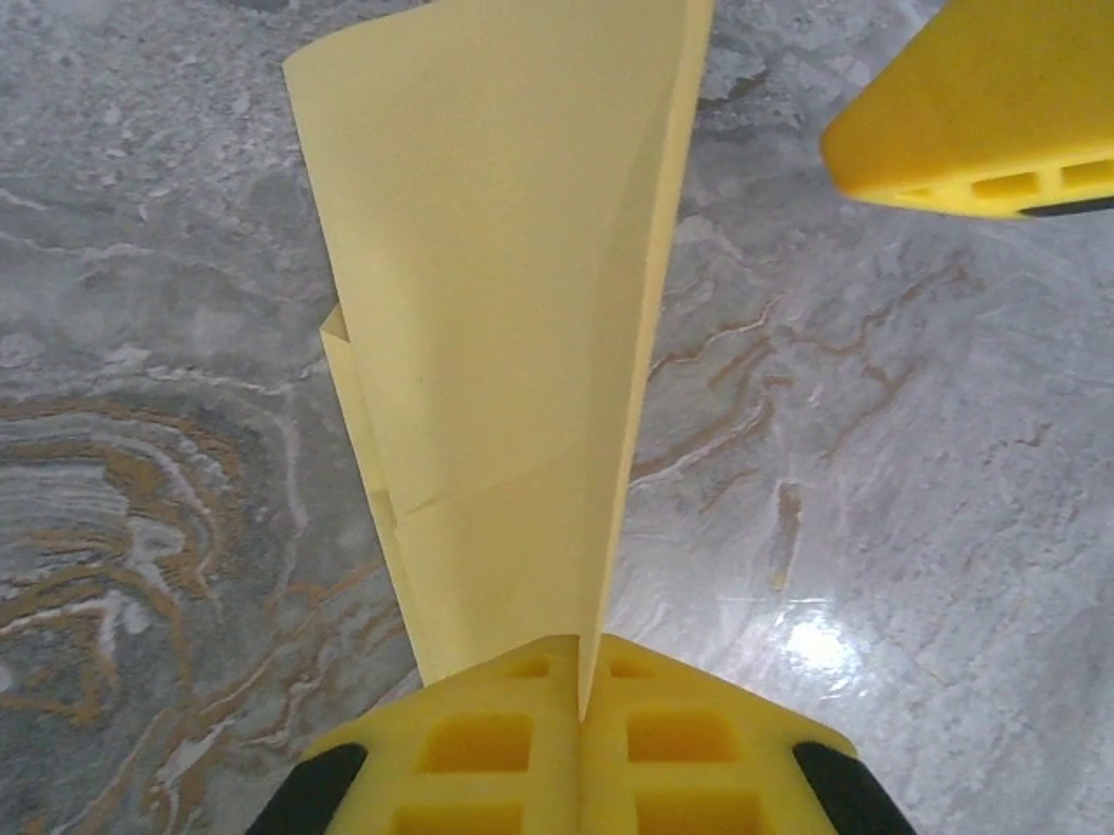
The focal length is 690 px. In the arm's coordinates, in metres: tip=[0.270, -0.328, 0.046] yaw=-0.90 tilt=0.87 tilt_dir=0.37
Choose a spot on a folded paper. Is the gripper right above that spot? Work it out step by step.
Folded paper: pixel (505, 313)
Where the gripper would land: (519, 677)
Offset right in the image ≈ -0.005 m
Offset up in the image ≈ 0.071 m
Image right, in the arm's axes = (cos(yaw), sin(yaw)) = (cos(-0.90), sin(-0.90)) = (0.622, -0.783)
Image up, in the arm's axes = (-sin(yaw), cos(yaw)) = (0.783, 0.622)
Move = offset right × image right + offset up × image up = -0.005 × (0.622, -0.783) + 0.071 × (0.783, 0.622) = (0.052, 0.048) m
New position = tip + move = (0.270, -0.328) + (0.052, 0.048) = (0.322, -0.280) m
Distance to move = √(0.052² + 0.048²) = 0.071 m
Lined up (within 0.02 m)? 0.071 ≥ 0.02, so no
